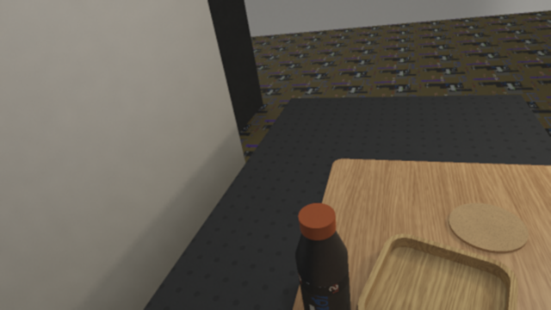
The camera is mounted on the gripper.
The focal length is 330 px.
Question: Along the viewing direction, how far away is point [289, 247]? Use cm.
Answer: 44.2 centimetres.

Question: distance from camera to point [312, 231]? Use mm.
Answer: 259 millimetres.

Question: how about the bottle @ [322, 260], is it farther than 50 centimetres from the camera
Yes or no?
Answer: No.

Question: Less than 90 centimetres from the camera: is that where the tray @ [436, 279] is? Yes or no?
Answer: Yes.

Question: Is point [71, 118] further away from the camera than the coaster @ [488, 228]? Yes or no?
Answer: Yes.

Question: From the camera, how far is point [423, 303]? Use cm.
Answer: 34.3 centimetres.

